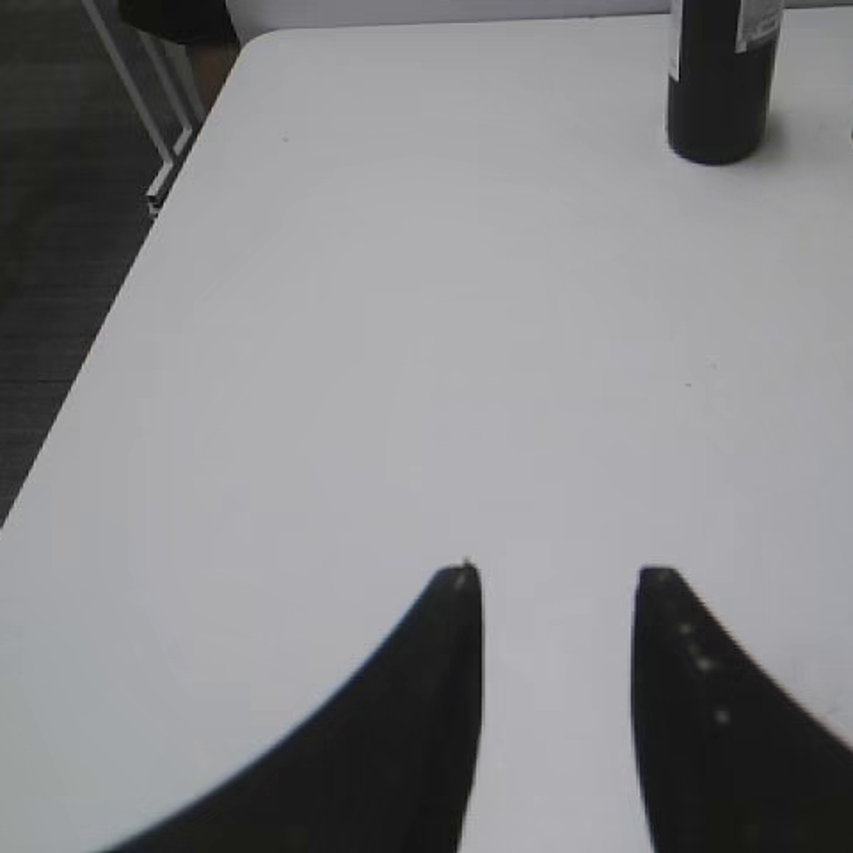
what's the side-to-side gap from the fingers to the wine bottle
Measure in mm.

The left/right displacement of the wine bottle relative to the tool tip is 99mm right.

if the hand moves 850mm straight ahead, does it still fall short of the wine bottle

Nope

Robot, how far up or down in your own frame do you need to shift to line up with the wine bottle, in mm?

In the gripper frame, the wine bottle's up/down displacement from the approach line is 64mm up.

